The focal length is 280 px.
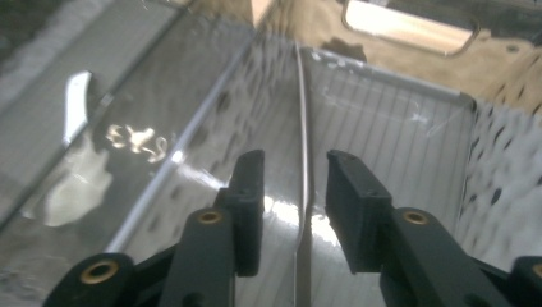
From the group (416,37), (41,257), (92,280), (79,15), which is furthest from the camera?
(79,15)

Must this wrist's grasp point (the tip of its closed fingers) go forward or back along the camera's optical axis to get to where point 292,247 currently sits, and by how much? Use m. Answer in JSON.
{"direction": "forward", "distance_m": 0.063}

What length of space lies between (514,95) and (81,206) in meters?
0.257

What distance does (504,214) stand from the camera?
13.9cm

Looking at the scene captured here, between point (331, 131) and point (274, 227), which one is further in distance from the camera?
point (331, 131)

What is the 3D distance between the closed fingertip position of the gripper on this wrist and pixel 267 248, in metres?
0.083

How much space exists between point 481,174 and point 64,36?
348 mm

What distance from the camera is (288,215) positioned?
0.183 m

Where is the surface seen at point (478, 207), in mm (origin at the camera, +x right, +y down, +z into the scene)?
(121, 32, 161)

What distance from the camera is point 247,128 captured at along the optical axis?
0.653 feet

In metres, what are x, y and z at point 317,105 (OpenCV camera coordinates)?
(0.037, -0.038, 0.218)

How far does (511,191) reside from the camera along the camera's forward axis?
5.50 inches

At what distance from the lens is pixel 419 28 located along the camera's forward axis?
187 mm

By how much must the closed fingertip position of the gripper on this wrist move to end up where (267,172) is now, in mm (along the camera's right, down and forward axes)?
(-11, 6, 83)

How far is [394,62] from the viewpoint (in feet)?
0.715

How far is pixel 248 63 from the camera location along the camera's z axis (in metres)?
0.161

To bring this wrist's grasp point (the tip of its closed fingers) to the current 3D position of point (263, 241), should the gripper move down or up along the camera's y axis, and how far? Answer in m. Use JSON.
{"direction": "down", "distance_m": 0.049}

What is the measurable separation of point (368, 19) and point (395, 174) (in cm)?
11.1

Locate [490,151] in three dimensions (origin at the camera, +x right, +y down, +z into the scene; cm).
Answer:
(13.6, -0.1, 17.1)

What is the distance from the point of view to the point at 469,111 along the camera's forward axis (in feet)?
0.688

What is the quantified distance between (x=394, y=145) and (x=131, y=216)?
192mm

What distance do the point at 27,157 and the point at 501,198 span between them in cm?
31.2

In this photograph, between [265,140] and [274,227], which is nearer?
[274,227]

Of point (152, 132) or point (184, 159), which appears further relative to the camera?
point (184, 159)

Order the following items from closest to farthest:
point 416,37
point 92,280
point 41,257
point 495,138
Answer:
point 92,280 → point 41,257 → point 495,138 → point 416,37

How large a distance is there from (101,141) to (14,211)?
0.045 meters

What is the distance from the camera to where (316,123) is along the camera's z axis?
0.211 meters
